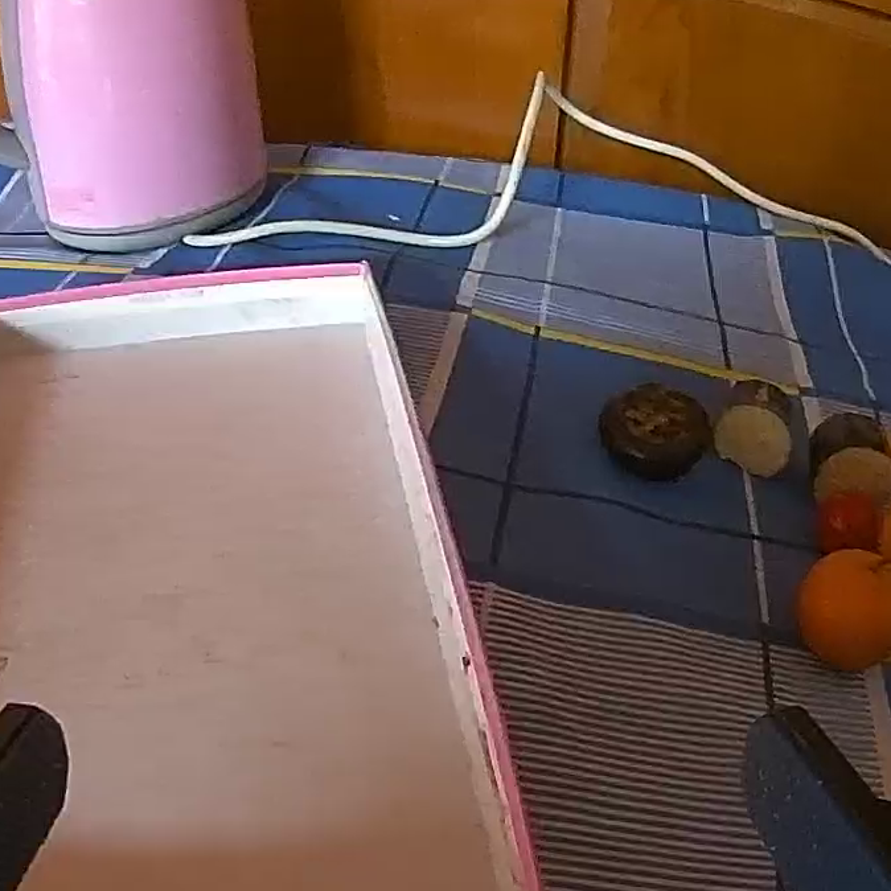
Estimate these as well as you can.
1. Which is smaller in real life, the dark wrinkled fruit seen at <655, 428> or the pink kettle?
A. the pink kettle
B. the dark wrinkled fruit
B. the dark wrinkled fruit
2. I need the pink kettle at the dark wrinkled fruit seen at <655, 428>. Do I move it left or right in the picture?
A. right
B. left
A. right
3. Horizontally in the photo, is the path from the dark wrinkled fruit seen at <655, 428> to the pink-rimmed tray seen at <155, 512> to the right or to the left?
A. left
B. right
A. left
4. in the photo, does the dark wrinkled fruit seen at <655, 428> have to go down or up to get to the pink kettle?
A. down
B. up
B. up
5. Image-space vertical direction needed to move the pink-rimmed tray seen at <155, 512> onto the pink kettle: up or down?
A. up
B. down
A. up
